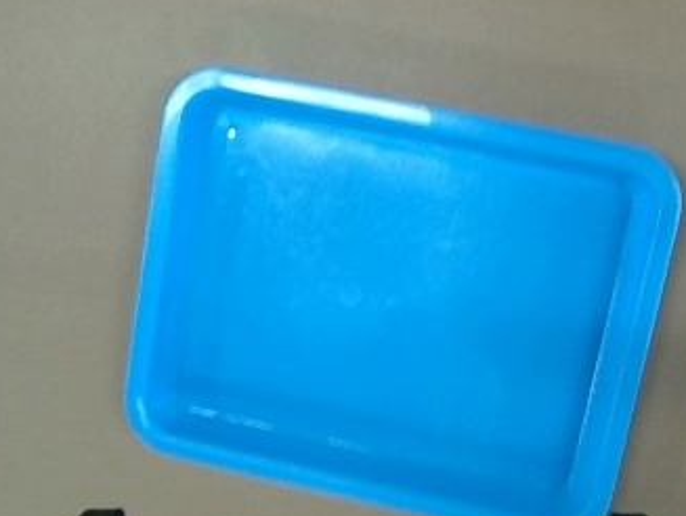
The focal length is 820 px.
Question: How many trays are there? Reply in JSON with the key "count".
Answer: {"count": 1}

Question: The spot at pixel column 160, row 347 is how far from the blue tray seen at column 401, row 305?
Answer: Approx. 16.8cm

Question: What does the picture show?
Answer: An empty blue rectangular tray with rounded corners sits on a plain grey-brown surface, with small dark tips visible at the bottom edge.

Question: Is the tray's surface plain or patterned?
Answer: The tray's surface is plain, with only some shiny highlights and faint pale scuffing.

